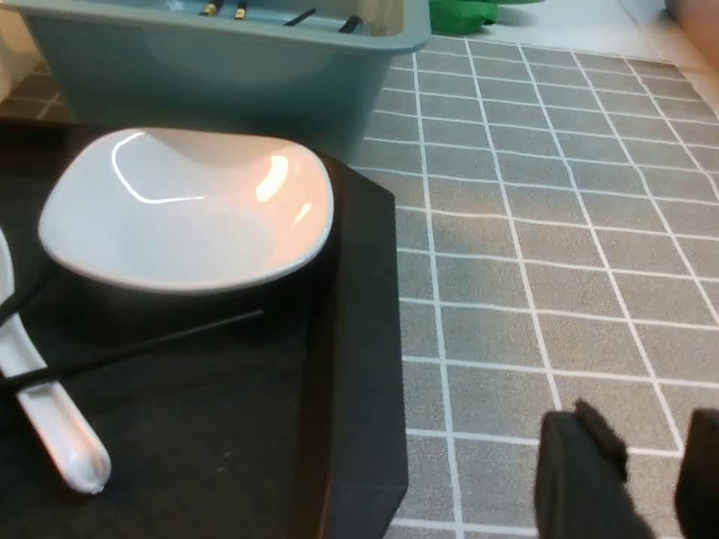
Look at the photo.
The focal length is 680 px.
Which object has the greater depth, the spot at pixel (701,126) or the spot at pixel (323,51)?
Probably the spot at pixel (701,126).
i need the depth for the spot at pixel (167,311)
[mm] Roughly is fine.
Estimated at 315 mm.
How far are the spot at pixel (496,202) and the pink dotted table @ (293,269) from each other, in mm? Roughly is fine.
No pink dotted table in view, so I can't say.
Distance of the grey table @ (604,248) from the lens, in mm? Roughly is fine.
Around 402 mm.
